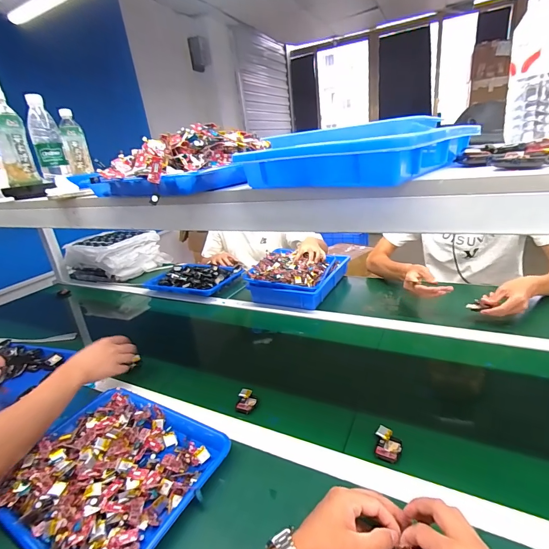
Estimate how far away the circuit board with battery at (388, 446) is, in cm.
52.0
